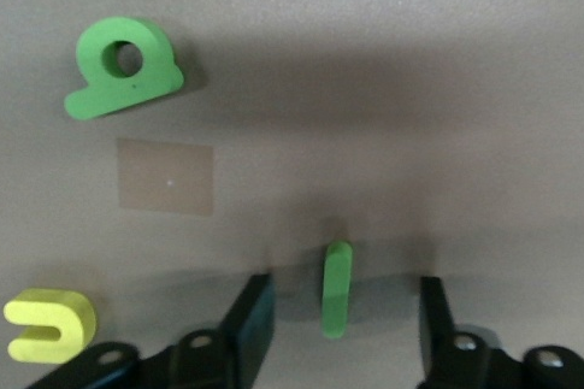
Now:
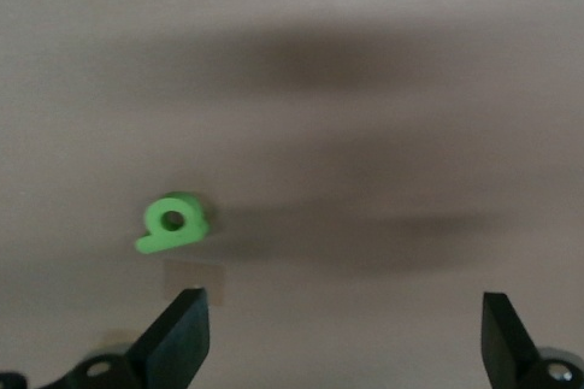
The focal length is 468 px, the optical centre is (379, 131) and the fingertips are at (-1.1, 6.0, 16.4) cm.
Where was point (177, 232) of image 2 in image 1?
[132, 80]
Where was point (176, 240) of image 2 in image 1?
[131, 94]
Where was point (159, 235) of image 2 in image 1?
[102, 86]
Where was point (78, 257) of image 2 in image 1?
out of view
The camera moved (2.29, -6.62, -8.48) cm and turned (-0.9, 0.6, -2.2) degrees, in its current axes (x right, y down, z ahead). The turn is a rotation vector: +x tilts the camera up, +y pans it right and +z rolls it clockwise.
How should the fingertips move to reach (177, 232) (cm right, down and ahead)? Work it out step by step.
In image 1: (132, 80)
Lens distortion: small
Without the rotation = (132, 80) rotated by (0.9, -0.6, 2.2) degrees = (127, 63)
Shift in y = 63 − 232 = -169 px
Pixels from centre = 63 − 131 = -68 px
Depth = (focal length × move down − pixels from centre × move ahead) / shift = (468 × (-6.62) − (-68) × (-8.48)) / (-169) = (-3098.16 − 576.64) / (-169) = -3674.8 / (-169) = 21.7 cm
Right of the camera = (x − centre x) × depth / focal length = (177 − 379) × 21.7 / 468 = -9.4 cm
Down from the camera = (y − centre y) × depth / focal length = (232 − 131) × 21.7 / 468 = 4.7 cm
From the fingertips = (right, down, depth) − fingertips = (-9.4, 4.7, 21.7) − (-1.1, 6.0, 16.4) = (-8.3, -1.3, 5.3) cm
Would closing now pinch that exact spot? no
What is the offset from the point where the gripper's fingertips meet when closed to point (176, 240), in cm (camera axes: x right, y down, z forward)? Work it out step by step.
In image 1: (131, 94)
Lens distortion: small
Without the rotation = (131, 94) rotated by (0.9, -0.6, 2.2) degrees = (126, 77)
Shift in y = 77 − 240 = -163 px
Pixels from centre = 77 − 131 = -54 px
Depth = (focal length × move down − pixels from centre × move ahead) / shift = (468 × (-6.62) − (-54) × (-8.48)) / (-163) = (-3098.16 − 457.92) / (-163) = -3556.08 / (-163) = 21.8 cm
Right of the camera = (x − centre x) × depth / focal length = (176 − 379) × 21.8 / 468 = -9.5 cm
Down from the camera = (y − centre y) × depth / focal length = (240 − 131) × 21.8 / 468 = 5.1 cm
From the fingertips = (right, down, depth) − fingertips = (-9.5, 5.1, 21.8) − (-1.1, 6.0, 16.4) = (-8.4, -0.9, 5.4) cm
Would closing now pinch that exact spot? no
